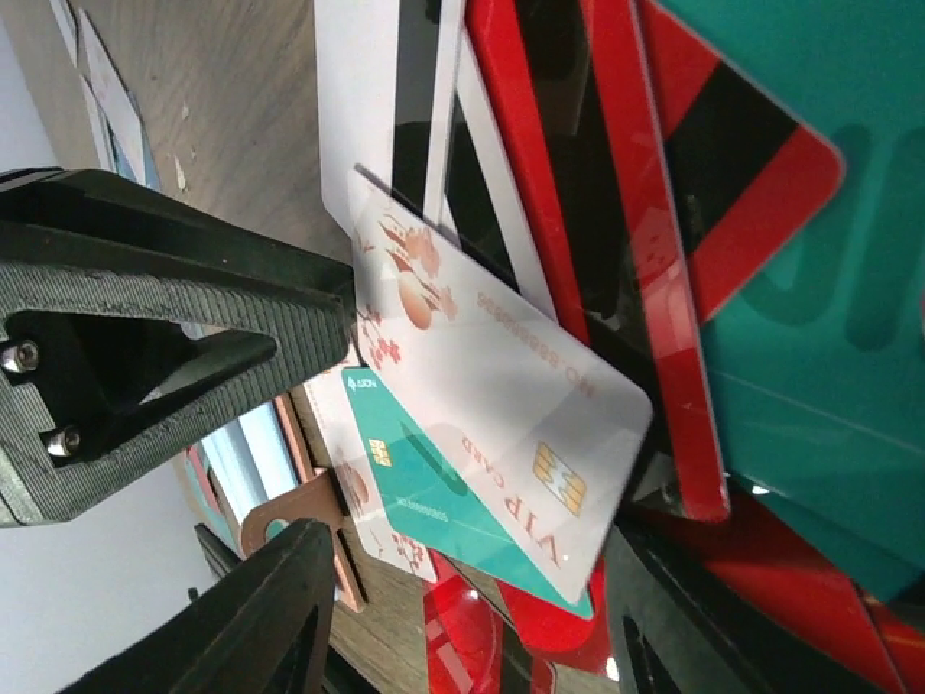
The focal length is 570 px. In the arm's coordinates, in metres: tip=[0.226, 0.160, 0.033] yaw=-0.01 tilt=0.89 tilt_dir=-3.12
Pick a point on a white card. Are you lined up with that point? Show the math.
White card: at (538, 422)
Where the gripper would land if lowered vertically: (541, 506)
Error right in the image ≈ -0.002 m
Error up in the image ≈ 0.018 m
Image right, in the arm's axes = (cos(yaw), sin(yaw)) = (cos(-0.01), sin(-0.01)) = (1.000, -0.010)
Image up, in the arm's axes = (-sin(yaw), cos(yaw)) = (0.010, 1.000)
Move = error right × image right + error up × image up = -0.002 × (1.000, -0.010) + 0.018 × (0.010, 1.000) = (-0.002, 0.018) m
Target = tip + move = (0.226, 0.160) + (-0.002, 0.018) = (0.224, 0.178) m
Distance to move = √((-0.002)² + 0.018²) = 0.018 m
Lined up (within 0.02 m)? 0.018 < 0.02, so yes
